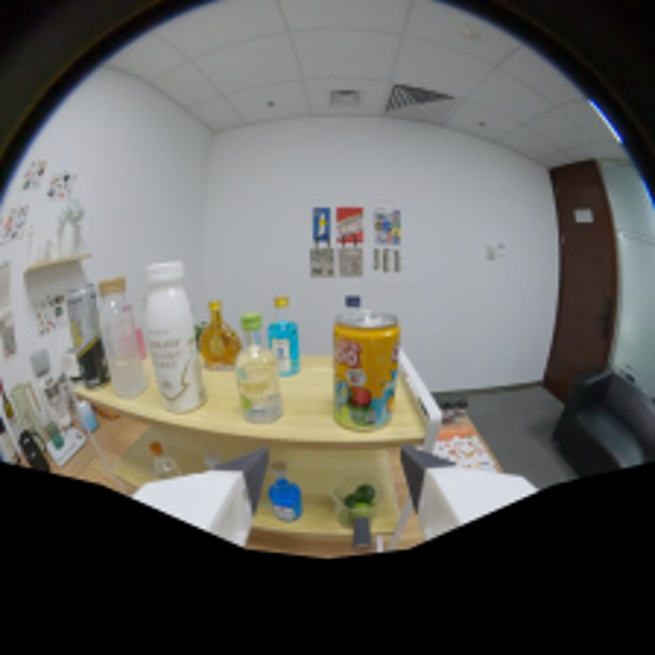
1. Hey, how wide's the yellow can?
4.9 centimeters
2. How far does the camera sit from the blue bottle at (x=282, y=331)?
30.4 centimeters
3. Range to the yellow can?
18.6 centimeters
